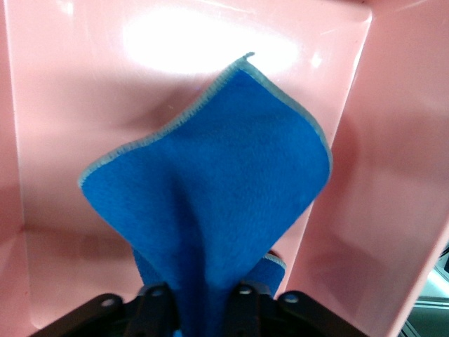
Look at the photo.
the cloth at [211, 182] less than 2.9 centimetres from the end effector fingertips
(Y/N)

N

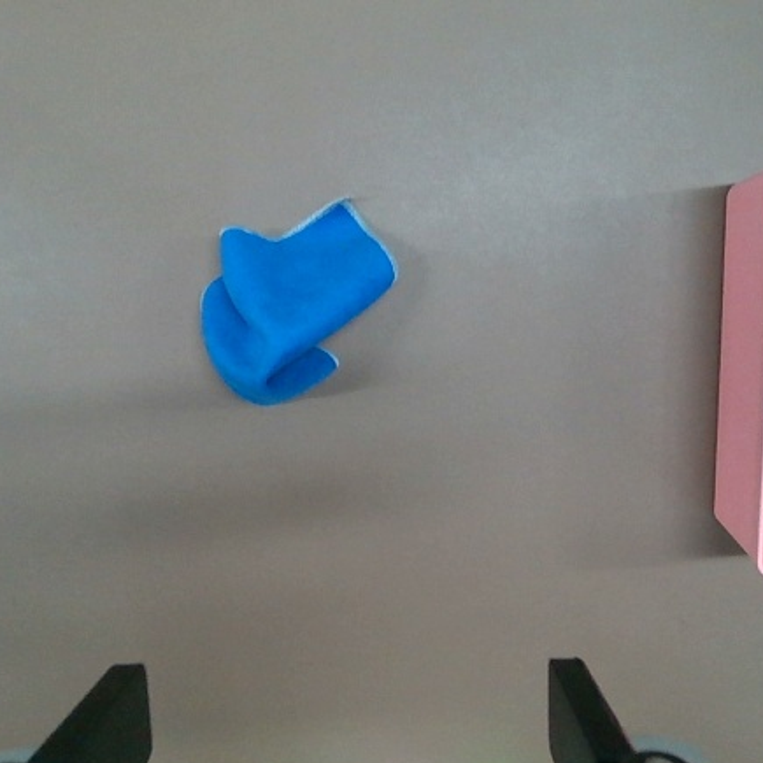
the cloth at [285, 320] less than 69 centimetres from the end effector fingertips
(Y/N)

Y

